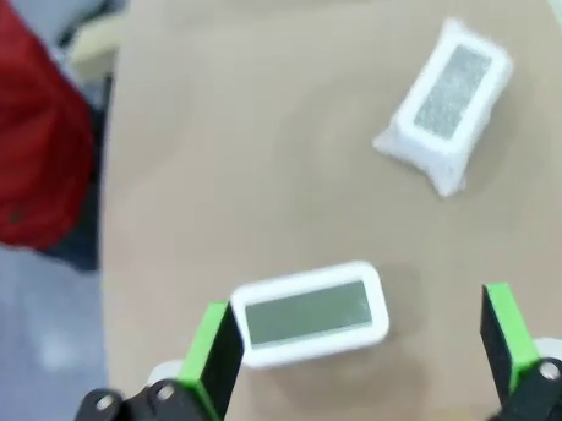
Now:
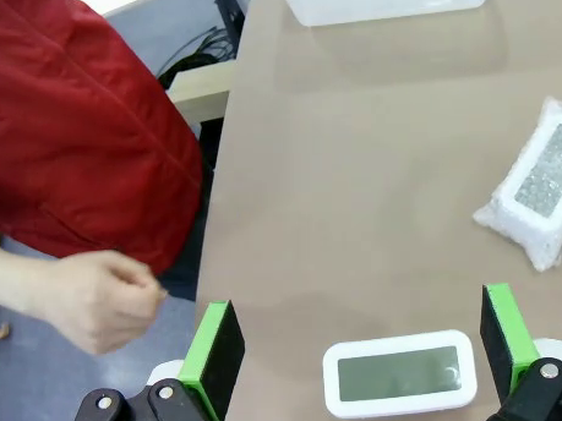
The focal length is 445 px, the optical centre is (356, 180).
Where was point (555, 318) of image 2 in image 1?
[465, 244]
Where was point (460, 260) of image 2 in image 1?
[362, 189]
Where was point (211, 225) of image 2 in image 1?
[108, 176]
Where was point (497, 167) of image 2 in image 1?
[396, 92]
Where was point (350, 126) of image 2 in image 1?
[243, 60]
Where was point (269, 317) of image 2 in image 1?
[173, 265]
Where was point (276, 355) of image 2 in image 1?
[184, 304]
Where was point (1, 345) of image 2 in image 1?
out of view
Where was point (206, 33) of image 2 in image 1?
out of view
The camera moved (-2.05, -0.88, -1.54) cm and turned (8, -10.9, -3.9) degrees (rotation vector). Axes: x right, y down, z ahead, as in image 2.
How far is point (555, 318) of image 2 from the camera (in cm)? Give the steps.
Same point in image 1: (465, 244)
Lens distortion: too large to triangulate
Estimated depth ≈ 40.6 cm
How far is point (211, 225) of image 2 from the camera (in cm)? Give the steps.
Same point in image 1: (108, 176)
Lens distortion: too large to triangulate
Estimated depth ≈ 53.3 cm
